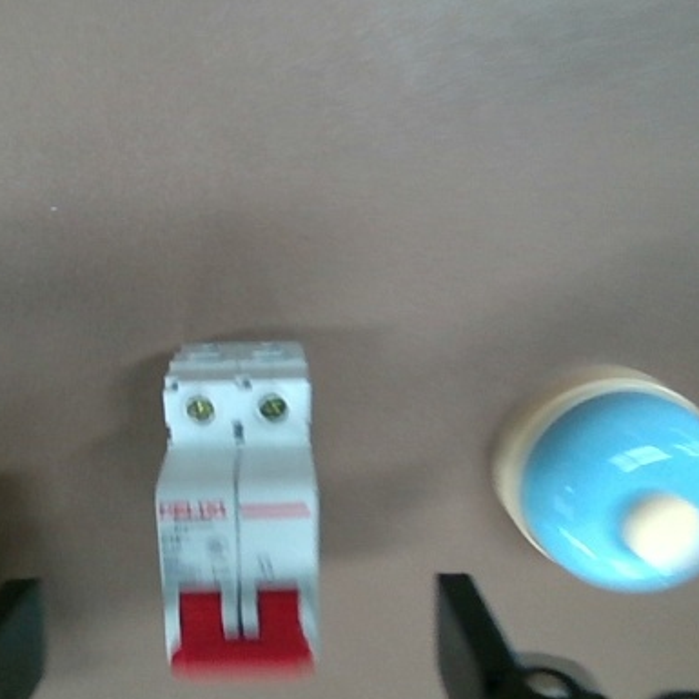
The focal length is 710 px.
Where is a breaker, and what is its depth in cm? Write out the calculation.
Position in the image: (236, 518)
Opposite edges: (155, 509), (318, 509)
Apparent size = 318 − 155 = 163 px
Physical size ≈ 3.6 cm
Depth = focal length × physical size / apparent size = 710 × 3.6 / 163 = 15.7 cm
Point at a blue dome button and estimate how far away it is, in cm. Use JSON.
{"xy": [618, 500], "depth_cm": 18.5}
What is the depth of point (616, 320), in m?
0.21
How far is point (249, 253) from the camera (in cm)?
20.3
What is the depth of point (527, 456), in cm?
20.5
